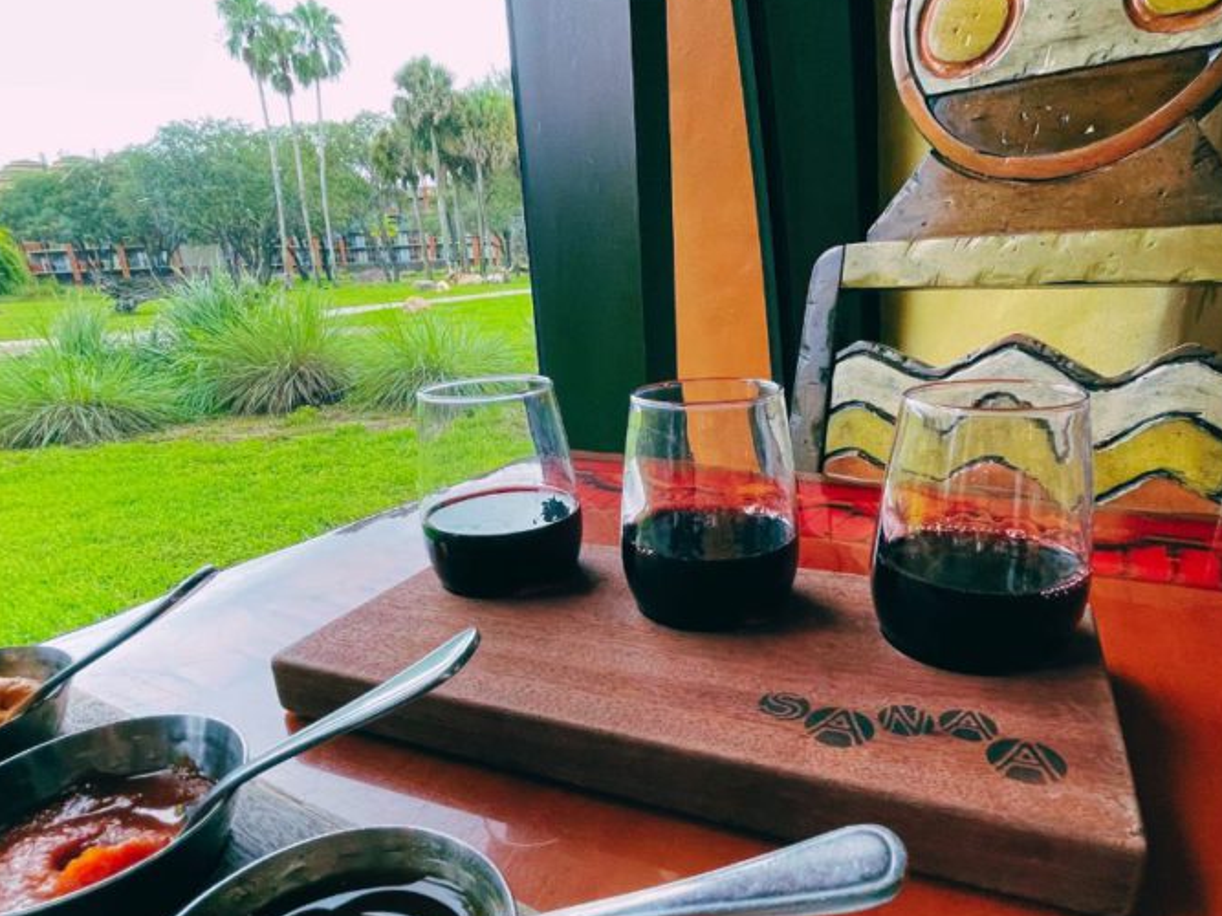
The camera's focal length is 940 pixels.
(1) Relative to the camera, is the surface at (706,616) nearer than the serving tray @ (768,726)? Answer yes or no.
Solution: no
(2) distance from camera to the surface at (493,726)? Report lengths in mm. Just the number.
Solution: 296
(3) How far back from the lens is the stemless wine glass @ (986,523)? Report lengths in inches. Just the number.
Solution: 12.3
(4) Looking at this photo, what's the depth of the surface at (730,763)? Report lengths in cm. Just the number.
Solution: 26.3
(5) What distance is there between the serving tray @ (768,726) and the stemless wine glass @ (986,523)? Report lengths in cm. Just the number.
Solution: 10.3
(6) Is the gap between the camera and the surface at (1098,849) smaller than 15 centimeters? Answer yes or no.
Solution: no
